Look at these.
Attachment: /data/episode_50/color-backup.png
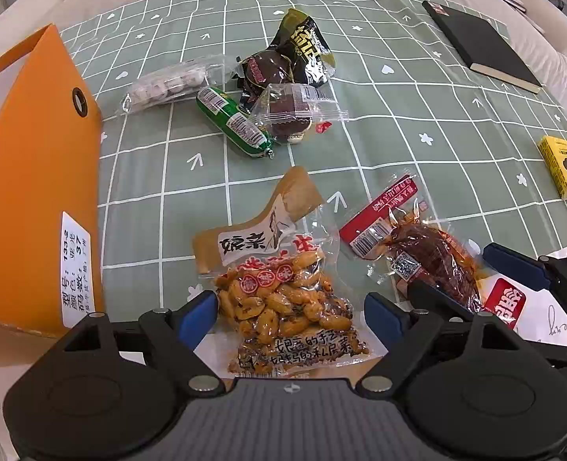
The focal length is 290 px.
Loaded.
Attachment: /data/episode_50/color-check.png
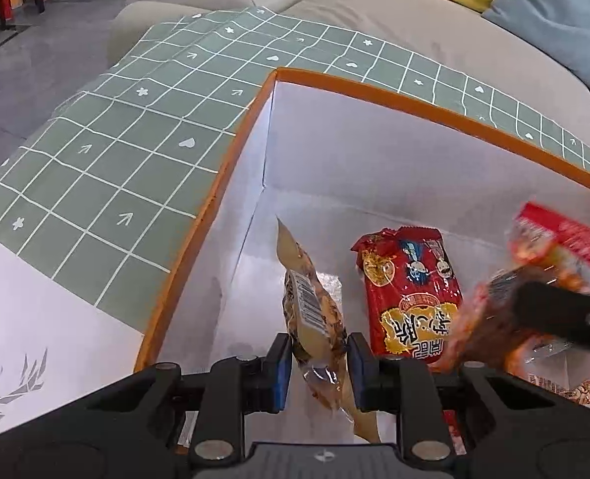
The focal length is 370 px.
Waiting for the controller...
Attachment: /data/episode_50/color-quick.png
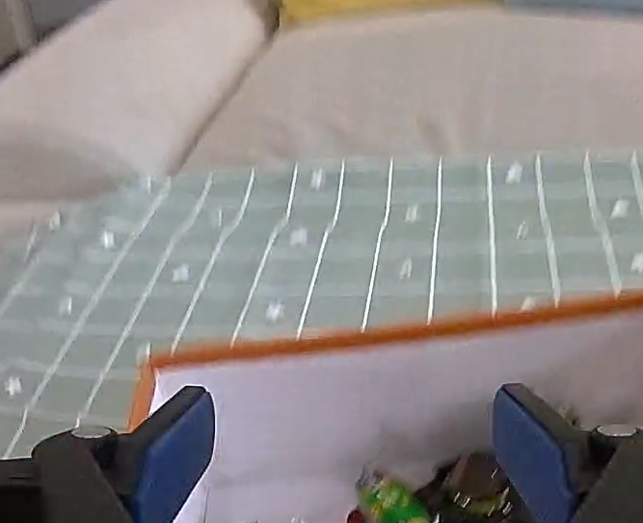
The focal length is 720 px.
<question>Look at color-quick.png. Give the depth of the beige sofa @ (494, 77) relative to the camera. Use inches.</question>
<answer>32.0 inches, roughly.</answer>
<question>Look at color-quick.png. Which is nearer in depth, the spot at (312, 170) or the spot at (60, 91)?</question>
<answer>The spot at (312, 170), by the look of it.</answer>
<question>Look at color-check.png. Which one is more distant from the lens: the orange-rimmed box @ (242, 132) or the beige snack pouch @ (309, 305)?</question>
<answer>the orange-rimmed box</answer>
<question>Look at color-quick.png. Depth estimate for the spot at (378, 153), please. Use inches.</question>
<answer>28.7 inches or so.</answer>
